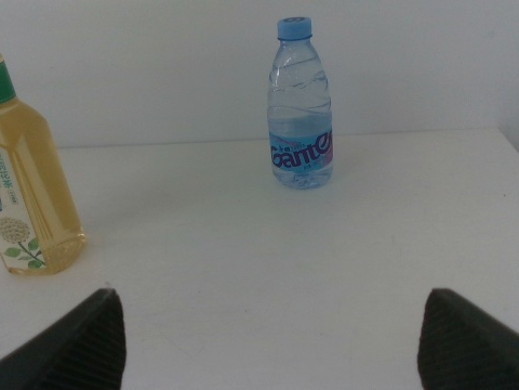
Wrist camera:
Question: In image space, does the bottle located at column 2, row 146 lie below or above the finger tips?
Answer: above

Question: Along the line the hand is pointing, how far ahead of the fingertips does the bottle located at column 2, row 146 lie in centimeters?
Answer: 24.7cm

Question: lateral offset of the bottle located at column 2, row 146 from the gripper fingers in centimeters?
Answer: 18.5cm to the left

